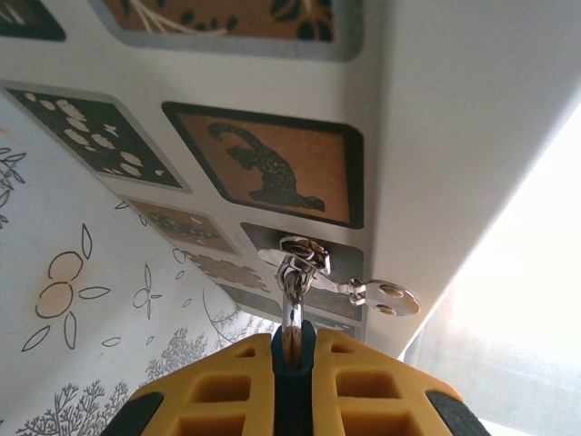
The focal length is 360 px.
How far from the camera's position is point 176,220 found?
0.321ft

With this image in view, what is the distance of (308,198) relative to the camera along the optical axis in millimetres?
61

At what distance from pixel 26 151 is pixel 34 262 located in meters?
0.024

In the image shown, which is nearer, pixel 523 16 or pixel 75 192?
pixel 523 16

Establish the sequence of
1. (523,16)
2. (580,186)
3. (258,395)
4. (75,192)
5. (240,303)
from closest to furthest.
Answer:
(523,16), (258,395), (75,192), (240,303), (580,186)

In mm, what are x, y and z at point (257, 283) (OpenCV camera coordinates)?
(-12, 24, 130)

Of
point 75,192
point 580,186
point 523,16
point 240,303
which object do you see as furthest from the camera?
point 580,186

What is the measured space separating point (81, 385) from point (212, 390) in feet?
0.168

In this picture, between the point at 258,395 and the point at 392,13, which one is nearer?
the point at 392,13

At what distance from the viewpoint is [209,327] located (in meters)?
0.166

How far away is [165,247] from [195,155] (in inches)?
2.63

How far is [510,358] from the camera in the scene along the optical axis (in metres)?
0.653

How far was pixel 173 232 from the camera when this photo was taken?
0.110 meters

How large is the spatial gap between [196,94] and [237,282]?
0.102 metres

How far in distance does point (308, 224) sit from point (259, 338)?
0.112 feet

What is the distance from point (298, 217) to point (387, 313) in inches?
1.84

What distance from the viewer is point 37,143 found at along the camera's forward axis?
2.83 inches

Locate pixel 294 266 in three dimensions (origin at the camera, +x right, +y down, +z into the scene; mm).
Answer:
(1, 11, 83)

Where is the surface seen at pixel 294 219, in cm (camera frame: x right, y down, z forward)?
(0.1, 0.0, 7.0)

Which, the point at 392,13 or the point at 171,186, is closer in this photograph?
the point at 392,13

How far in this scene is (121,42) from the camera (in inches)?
1.72

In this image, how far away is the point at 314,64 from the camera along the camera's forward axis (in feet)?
0.124

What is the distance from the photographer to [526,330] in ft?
2.125
